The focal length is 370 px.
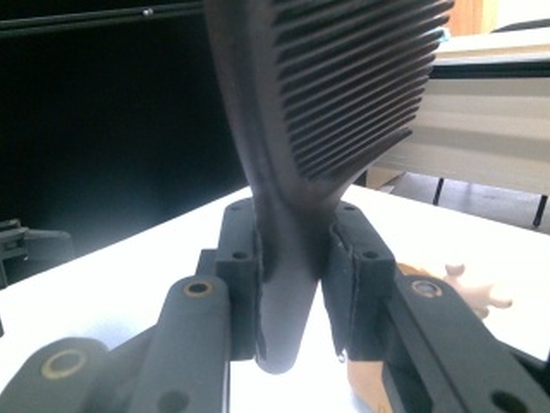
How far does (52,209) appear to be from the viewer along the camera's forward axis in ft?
3.443

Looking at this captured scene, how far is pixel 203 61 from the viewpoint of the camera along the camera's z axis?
1.298 m

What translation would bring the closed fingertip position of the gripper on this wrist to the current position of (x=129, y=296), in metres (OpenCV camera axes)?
(-0.157, 0.087, 0.273)

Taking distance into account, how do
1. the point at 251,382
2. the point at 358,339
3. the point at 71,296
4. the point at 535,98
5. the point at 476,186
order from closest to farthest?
the point at 358,339 → the point at 251,382 → the point at 71,296 → the point at 535,98 → the point at 476,186

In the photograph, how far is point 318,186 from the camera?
7.9 cm

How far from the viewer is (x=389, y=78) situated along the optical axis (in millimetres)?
76

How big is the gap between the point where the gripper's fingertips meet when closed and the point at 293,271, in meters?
0.022

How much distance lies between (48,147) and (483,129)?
1.443 meters

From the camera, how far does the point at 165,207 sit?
1.288 metres

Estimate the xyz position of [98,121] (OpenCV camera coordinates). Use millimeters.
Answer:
(-526, -254, 1083)

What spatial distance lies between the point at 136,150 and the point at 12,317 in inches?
34.26

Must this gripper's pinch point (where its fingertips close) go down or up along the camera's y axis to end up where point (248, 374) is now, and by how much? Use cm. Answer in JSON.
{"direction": "down", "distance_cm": 11.7}

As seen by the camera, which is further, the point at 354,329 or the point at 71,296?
the point at 71,296

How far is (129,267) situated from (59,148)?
2.533ft

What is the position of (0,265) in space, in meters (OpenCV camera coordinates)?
(-0.222, 0.048, 0.288)

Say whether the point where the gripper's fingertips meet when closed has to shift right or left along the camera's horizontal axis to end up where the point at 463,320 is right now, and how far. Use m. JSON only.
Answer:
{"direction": "right", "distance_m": 0.028}

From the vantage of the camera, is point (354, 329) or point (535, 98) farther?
point (535, 98)

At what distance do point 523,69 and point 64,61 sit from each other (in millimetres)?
1180

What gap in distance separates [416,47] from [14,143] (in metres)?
1.146

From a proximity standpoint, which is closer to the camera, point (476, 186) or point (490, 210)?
point (490, 210)

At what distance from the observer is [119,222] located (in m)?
1.194

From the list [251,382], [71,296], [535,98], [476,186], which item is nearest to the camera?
[251,382]

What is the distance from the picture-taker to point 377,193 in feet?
1.916

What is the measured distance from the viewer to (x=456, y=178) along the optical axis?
1545mm

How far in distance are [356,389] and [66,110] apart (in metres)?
1.084

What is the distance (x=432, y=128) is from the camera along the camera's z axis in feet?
5.037

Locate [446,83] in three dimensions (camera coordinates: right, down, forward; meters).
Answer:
(0.640, -0.461, 1.430)
